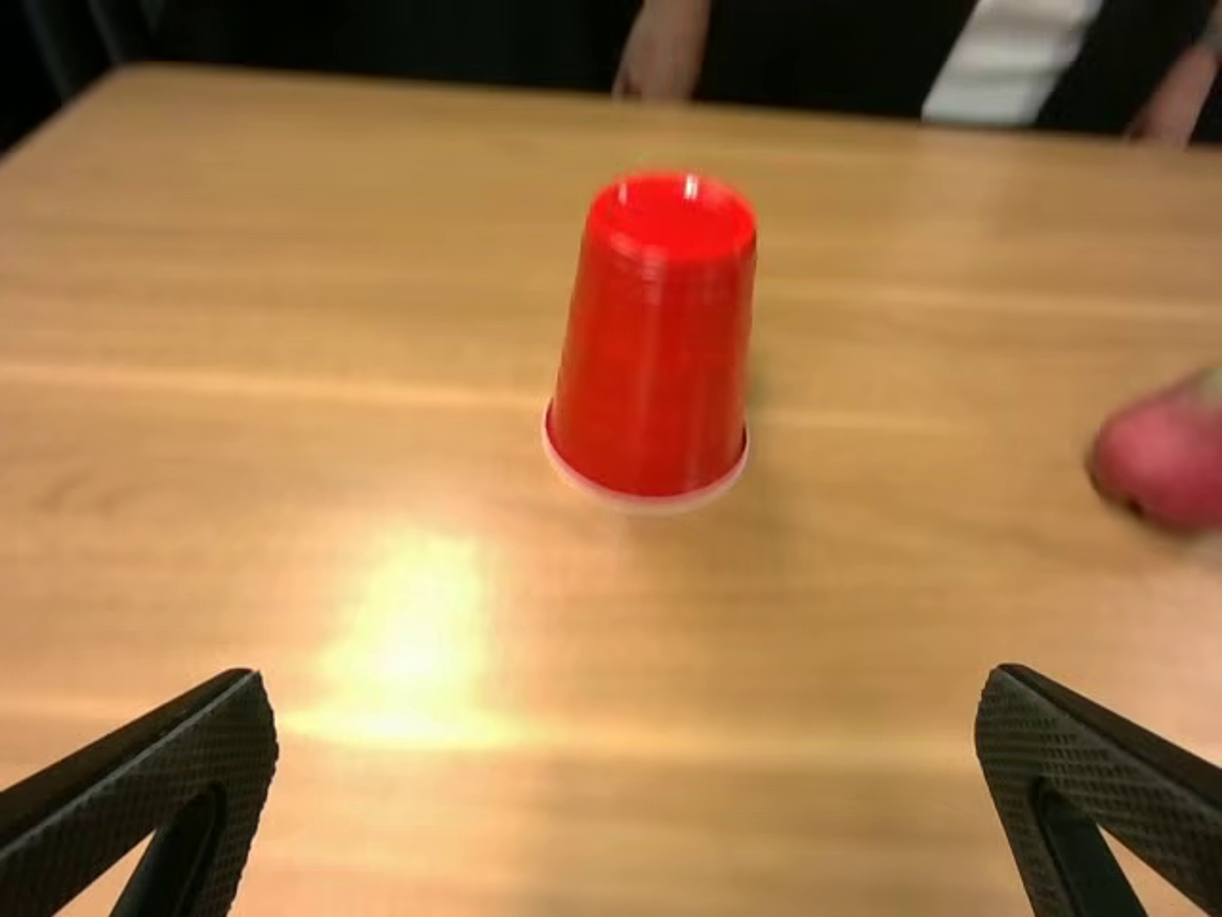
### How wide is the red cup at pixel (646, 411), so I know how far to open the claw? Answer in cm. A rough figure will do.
7 cm

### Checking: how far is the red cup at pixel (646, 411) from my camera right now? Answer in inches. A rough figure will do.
12 in

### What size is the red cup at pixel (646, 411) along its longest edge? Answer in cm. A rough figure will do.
13 cm

